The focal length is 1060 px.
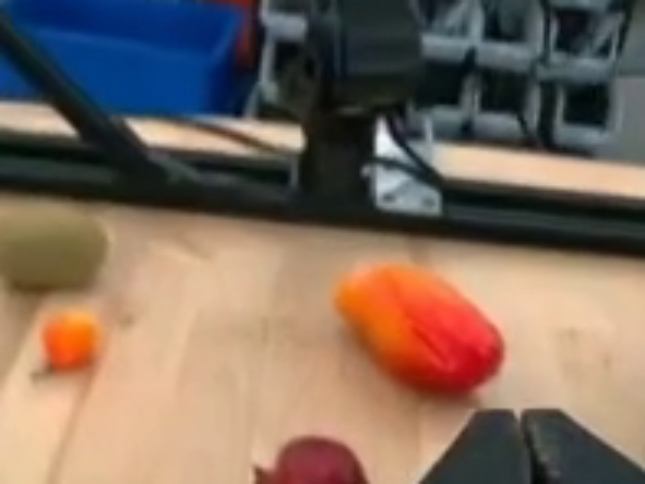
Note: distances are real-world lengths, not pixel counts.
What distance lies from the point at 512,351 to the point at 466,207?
0.576 feet

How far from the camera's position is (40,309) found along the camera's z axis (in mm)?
677

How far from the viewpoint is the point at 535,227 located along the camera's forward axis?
0.807 metres

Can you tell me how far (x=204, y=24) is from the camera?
2584 mm

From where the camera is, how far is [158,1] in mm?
2582

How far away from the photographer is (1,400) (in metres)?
0.593

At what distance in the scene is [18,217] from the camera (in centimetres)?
68.4

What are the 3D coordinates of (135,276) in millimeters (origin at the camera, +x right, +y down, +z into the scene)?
(-123, 24, 724)

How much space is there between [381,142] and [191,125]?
0.184m

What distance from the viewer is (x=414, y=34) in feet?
2.418

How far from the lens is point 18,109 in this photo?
90.8 cm

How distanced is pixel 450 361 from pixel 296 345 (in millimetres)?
105

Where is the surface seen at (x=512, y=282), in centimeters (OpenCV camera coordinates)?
(13.9, 3.0, 76.1)

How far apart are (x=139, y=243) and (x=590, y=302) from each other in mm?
323

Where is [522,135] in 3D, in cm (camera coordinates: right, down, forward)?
(48.3, -25.4, 252.3)

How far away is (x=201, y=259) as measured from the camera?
0.750 m
